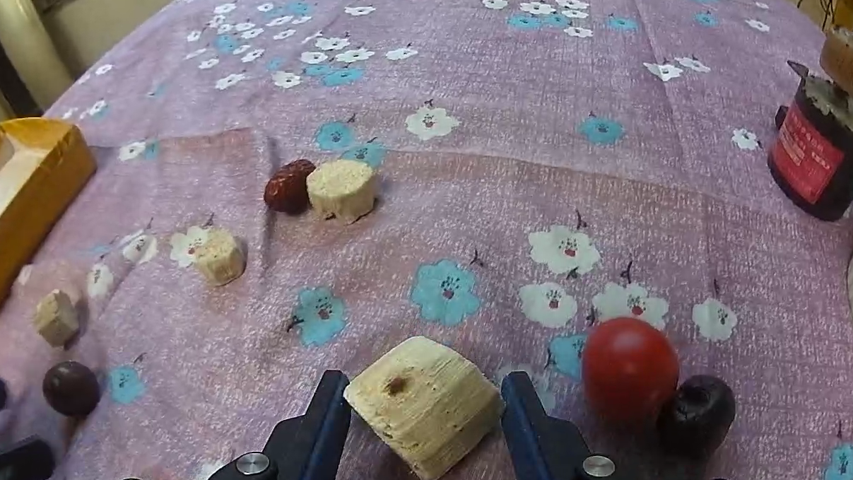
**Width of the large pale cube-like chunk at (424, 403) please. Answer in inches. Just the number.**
1.1

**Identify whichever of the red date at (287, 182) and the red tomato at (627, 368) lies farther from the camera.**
red date

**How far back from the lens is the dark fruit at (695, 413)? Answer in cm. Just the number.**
9.9

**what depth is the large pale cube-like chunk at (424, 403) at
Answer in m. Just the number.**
0.097

